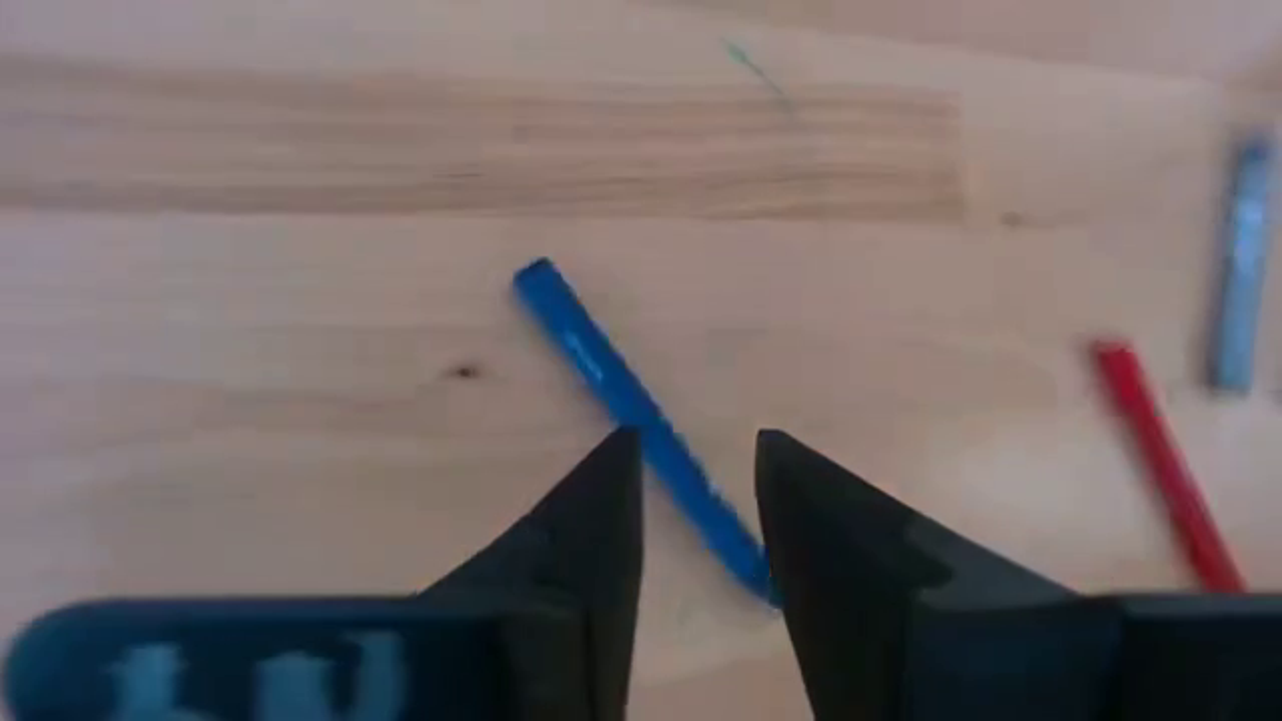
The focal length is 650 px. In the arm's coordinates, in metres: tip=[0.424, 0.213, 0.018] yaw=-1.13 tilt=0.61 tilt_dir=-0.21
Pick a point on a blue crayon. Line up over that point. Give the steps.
Blue crayon: at (637, 409)
Spot straight below the gripper: (659, 467)
Error right in the image: about -0.004 m
Error up in the image: about 0.011 m
Image right, in the arm's axes = (cos(yaw), sin(yaw)) = (cos(-1.13), sin(-1.13)) = (0.427, -0.904)
Image up, in the arm's axes = (-sin(yaw), cos(yaw)) = (0.904, 0.427)
Move = error right * image right + error up * image up = -0.004 * (0.427, -0.904) + 0.011 * (0.904, 0.427) = (0.008, 0.008) m
Goal = tip + move = (0.424, 0.213) + (0.008, 0.008) = (0.432, 0.221) m
Distance to move = sqrt(0.008^2 + 0.008^2) = 0.011 m
Lined up already (within 0.02 m)? 0.011 < 0.02, so yes
